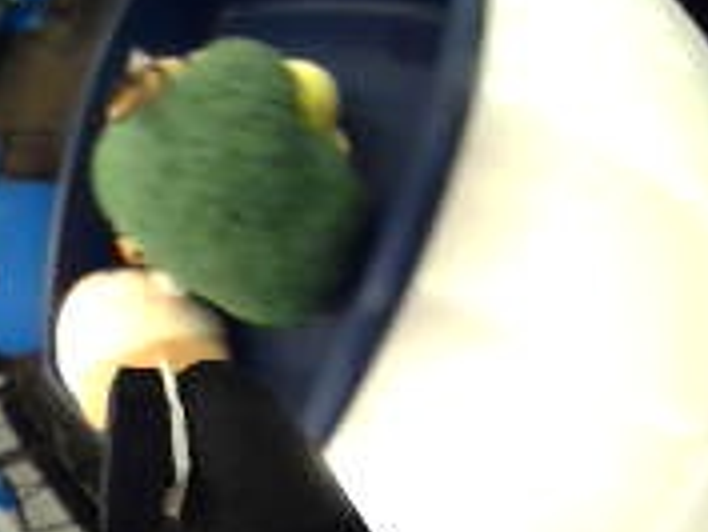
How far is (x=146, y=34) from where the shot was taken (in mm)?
194

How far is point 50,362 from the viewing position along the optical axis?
17.4cm

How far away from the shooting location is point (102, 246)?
20.9 cm

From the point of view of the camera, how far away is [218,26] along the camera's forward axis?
0.252m

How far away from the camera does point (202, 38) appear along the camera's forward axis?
0.244 m

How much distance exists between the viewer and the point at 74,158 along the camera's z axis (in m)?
0.171
